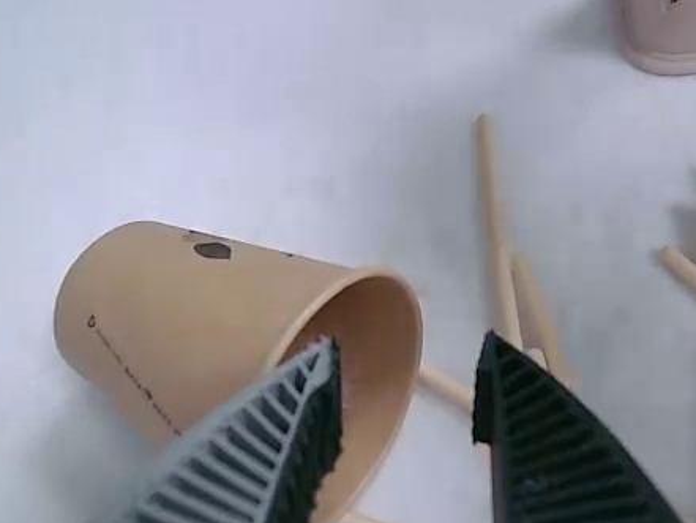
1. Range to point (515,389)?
approximately 118 mm
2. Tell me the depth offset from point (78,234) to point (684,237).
approximately -50 mm
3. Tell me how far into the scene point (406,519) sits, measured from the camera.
approximately 192 mm
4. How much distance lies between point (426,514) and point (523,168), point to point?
approximately 111 mm
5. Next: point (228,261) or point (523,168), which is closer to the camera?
point (228,261)
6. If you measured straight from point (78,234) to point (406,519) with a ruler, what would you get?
approximately 151 mm
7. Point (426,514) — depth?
approximately 191 mm
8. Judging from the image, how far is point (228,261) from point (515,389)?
approximately 84 mm
